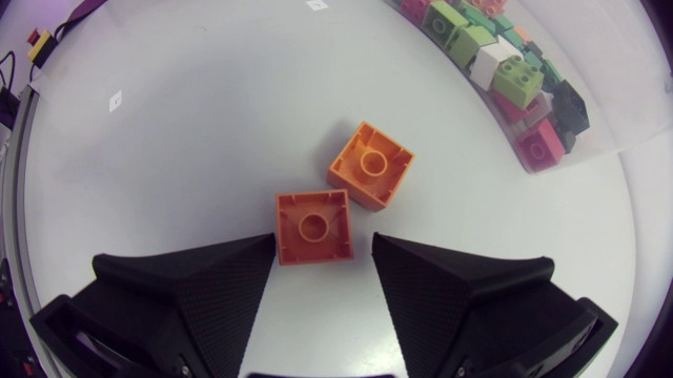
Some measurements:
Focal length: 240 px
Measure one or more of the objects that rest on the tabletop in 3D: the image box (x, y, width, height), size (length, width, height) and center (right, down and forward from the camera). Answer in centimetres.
orange toy block: [327, 122, 87, 89]; [3.5, 3.3, 2.3]; [1.6, -0.9, 12.2] cm

